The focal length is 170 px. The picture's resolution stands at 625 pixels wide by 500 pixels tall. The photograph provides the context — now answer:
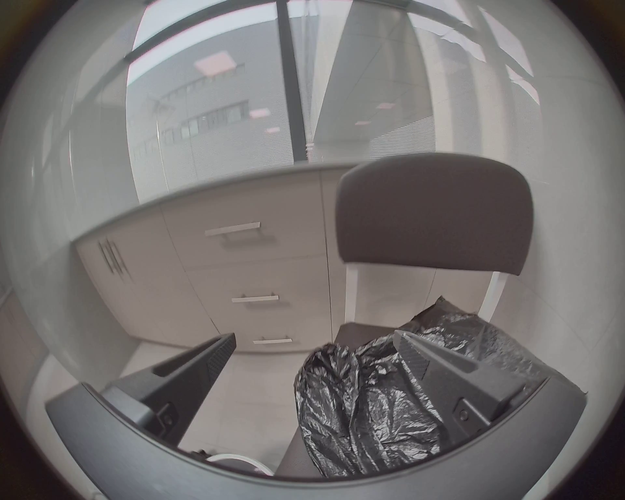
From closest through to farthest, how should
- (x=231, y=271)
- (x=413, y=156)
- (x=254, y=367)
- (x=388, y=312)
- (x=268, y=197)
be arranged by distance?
1. (x=413, y=156)
2. (x=268, y=197)
3. (x=231, y=271)
4. (x=388, y=312)
5. (x=254, y=367)

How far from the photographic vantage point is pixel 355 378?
0.22 m

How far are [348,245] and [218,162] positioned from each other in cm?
89.2

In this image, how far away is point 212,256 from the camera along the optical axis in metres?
0.44

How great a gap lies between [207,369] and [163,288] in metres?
0.66

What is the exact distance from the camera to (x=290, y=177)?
0.36 m

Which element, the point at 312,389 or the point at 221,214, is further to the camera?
the point at 221,214

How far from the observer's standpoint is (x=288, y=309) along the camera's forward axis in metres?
0.53

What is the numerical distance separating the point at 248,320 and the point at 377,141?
1.02 meters

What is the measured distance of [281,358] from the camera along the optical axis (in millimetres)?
722

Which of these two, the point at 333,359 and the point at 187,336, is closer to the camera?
the point at 333,359

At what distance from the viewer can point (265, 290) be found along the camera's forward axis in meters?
0.49

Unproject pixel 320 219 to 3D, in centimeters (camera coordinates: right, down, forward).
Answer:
(1.7, -7.5, 40.4)

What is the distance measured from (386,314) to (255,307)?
1.532 feet

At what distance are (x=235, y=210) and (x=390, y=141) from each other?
870 mm

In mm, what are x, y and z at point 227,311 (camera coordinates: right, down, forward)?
(-300, 212, 532)

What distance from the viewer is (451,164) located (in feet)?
0.65

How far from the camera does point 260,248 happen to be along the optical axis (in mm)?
431

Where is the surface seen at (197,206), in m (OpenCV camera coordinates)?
(-0.295, -0.113, 0.371)

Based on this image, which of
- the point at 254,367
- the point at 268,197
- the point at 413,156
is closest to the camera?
the point at 413,156

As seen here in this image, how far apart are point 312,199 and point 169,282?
559 millimetres

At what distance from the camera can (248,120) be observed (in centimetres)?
67.5

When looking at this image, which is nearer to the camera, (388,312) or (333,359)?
(333,359)
